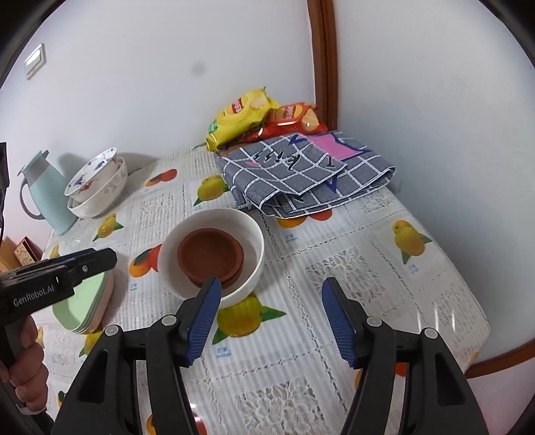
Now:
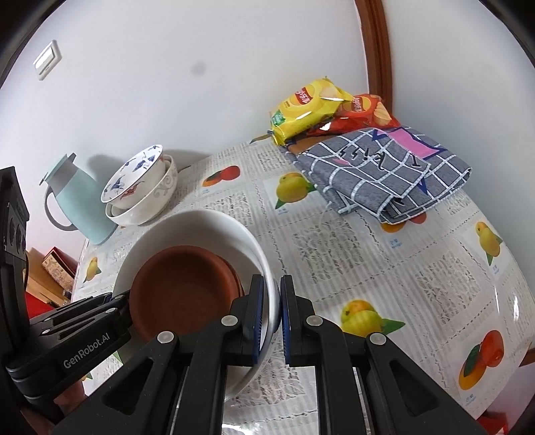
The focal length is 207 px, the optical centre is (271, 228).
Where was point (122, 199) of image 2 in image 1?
[80, 194]
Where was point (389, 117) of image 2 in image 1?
[317, 123]
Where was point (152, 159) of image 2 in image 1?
[108, 160]
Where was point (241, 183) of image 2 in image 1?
[175, 184]
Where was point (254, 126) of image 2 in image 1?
[200, 134]
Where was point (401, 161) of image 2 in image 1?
[315, 163]
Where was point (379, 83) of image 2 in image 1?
[324, 92]
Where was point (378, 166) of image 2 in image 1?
[288, 167]
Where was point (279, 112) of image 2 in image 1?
[216, 121]
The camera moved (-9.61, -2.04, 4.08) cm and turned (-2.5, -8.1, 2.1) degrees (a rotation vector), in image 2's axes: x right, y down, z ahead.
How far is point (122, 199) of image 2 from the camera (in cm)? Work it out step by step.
Match in image 1: (80, 194)
Lens distortion: too large to triangulate
Depth by eye ≈ 31.3 cm
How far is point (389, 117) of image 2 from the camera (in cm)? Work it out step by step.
Match in image 1: (317, 123)
Lens distortion: too large to triangulate
Depth by eye ≈ 32.2 cm
